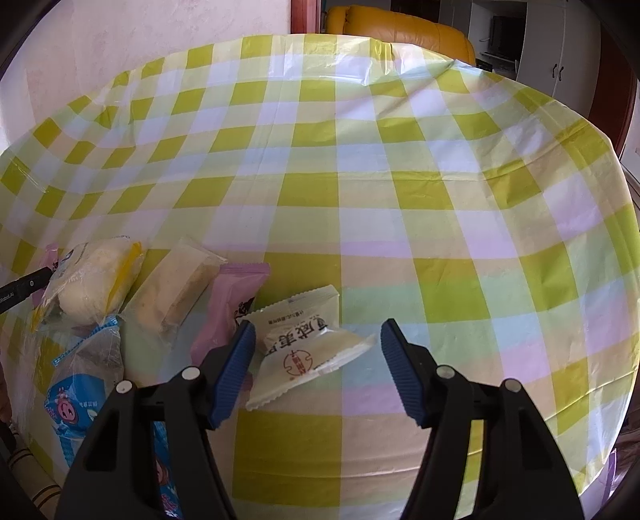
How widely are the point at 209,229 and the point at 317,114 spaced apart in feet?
0.75

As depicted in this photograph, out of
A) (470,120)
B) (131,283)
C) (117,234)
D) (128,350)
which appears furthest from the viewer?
(470,120)

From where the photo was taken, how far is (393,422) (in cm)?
10.9

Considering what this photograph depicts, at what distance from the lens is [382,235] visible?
7.59 inches

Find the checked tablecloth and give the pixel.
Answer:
(360,180)

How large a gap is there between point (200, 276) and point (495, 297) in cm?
21.5

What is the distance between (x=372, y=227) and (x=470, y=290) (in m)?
0.09

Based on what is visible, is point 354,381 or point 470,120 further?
point 470,120

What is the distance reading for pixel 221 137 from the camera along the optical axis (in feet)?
0.95

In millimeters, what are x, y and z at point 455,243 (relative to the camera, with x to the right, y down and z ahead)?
(115, -17, 186)

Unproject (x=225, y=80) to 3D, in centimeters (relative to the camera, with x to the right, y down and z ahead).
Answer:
(-16.0, -31.3, 31.4)

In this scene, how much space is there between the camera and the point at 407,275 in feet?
0.56

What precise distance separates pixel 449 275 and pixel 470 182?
12.6cm

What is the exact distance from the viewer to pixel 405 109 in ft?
0.92

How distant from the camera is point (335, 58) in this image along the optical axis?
0.999ft

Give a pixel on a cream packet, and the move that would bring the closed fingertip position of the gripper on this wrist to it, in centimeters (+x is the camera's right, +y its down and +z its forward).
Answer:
(304, 348), offset (-0.7, -0.1, -3.0)

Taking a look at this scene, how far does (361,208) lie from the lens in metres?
0.21

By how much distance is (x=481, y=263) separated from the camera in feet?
0.57

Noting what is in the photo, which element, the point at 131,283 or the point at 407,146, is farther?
the point at 407,146
